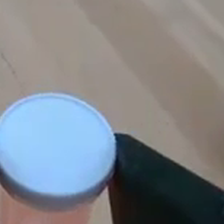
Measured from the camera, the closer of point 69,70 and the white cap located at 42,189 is the white cap located at 42,189.
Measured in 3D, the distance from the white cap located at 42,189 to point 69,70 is 22.3 cm.
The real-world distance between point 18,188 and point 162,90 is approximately 23.3 cm.
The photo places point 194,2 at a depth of 38.9 cm.
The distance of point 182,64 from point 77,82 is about 7.7 cm.
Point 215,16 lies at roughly 38.2 cm from the camera.
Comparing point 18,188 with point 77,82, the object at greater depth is point 77,82.
